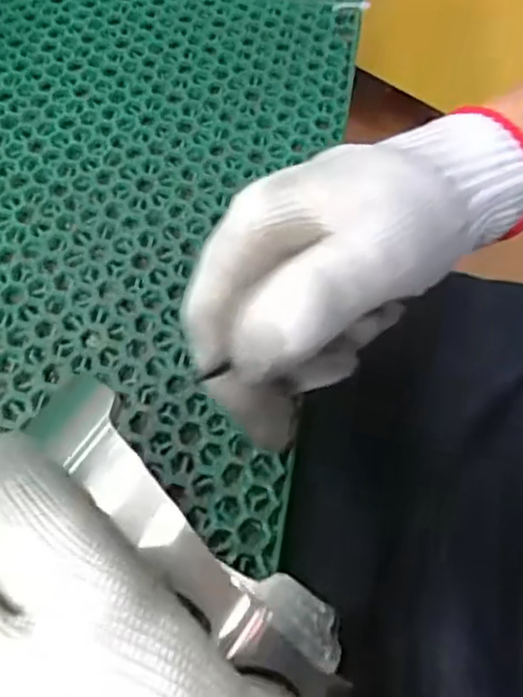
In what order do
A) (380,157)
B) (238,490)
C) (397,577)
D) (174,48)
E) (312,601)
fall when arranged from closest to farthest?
(380,157)
(312,601)
(238,490)
(174,48)
(397,577)

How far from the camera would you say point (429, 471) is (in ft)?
1.392

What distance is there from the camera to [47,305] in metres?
0.285

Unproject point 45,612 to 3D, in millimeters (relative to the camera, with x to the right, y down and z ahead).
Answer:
(-38, 44, 122)

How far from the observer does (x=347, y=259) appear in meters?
0.172

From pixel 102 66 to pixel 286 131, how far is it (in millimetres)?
115

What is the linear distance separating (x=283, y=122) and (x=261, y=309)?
0.617 ft

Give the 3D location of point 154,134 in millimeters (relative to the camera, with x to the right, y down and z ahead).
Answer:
(-58, -115, 318)

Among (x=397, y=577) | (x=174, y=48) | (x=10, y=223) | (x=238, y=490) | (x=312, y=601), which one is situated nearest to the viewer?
(x=312, y=601)

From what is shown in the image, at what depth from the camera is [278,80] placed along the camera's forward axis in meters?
0.334

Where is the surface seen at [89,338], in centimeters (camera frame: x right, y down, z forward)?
(-7.7, -0.7, 28.3)

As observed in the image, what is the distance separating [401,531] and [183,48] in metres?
0.339

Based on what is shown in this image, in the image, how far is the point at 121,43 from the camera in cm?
33.8

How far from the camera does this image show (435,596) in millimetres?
400

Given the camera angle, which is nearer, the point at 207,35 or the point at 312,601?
the point at 312,601

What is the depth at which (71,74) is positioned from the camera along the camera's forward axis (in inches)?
12.93

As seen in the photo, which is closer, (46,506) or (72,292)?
(46,506)

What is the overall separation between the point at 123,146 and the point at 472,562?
28.4 centimetres

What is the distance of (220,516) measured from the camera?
26.2 centimetres

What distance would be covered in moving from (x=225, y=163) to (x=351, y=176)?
0.141 metres

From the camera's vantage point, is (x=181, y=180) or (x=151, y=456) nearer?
(x=151, y=456)

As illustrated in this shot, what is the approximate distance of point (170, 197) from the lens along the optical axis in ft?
1.004

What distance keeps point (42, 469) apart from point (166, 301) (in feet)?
0.528
